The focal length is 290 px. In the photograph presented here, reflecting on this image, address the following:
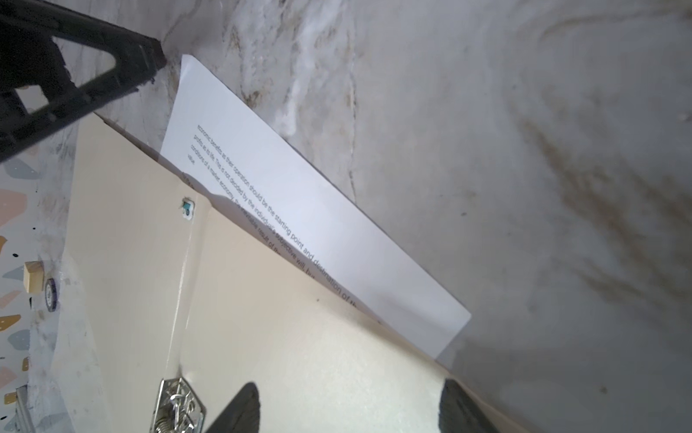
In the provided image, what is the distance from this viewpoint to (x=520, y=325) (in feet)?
0.273

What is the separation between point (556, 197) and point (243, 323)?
146 mm

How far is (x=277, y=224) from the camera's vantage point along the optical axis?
0.464 feet

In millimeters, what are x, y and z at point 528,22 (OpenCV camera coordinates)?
(52, -52, 85)

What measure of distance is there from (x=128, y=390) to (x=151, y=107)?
211 millimetres

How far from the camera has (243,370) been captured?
0.498 ft

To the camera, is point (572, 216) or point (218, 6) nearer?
point (572, 216)

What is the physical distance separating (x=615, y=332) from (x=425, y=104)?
8.1cm

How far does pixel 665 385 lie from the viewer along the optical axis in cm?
6.6

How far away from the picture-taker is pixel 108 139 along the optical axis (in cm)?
26.4

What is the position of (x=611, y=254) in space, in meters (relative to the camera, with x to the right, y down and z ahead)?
(0.068, 0.009, 0.073)

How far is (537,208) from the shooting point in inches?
3.22

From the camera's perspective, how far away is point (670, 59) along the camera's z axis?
0.068 m

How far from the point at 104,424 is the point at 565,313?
1.248 feet

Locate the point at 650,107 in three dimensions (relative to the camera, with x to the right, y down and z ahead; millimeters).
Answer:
(73, -24, 70)

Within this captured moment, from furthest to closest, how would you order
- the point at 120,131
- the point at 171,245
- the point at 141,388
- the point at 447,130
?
1. the point at 120,131
2. the point at 141,388
3. the point at 171,245
4. the point at 447,130

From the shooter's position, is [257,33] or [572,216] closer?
[572,216]

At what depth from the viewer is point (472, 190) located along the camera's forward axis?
92mm

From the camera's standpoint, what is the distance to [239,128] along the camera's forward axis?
0.524 feet

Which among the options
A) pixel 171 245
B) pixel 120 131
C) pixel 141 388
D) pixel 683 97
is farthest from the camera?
pixel 120 131

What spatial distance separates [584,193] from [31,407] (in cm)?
72.8

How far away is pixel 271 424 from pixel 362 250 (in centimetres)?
9.7

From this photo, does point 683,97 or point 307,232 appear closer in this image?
point 683,97
